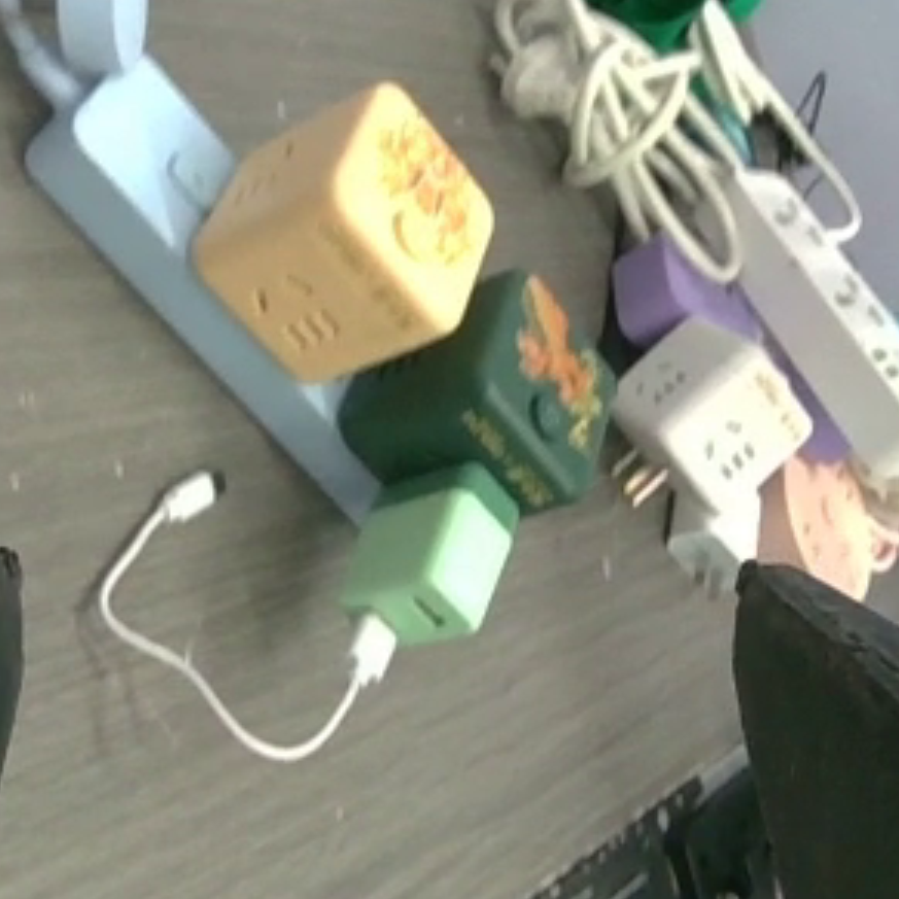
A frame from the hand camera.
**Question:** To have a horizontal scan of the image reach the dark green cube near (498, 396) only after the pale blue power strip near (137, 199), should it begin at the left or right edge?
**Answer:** Left.

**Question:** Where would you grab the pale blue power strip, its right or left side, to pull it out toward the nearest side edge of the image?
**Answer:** Left.

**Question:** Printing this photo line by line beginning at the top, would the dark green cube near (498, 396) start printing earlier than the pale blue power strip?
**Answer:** No.

